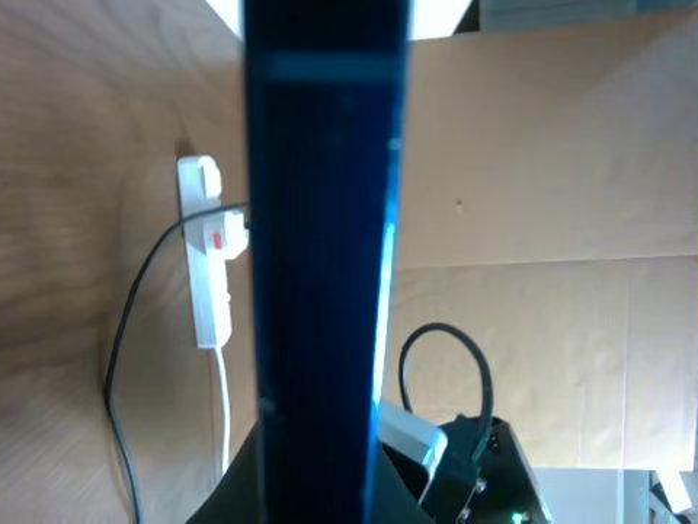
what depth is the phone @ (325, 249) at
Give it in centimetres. 4.7 cm
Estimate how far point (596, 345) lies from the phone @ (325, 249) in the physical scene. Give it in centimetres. 95.7 cm
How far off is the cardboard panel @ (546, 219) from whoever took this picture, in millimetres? 845 mm
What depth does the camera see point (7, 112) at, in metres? 0.243 m
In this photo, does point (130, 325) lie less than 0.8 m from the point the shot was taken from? Yes
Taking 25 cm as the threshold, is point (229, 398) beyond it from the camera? Yes
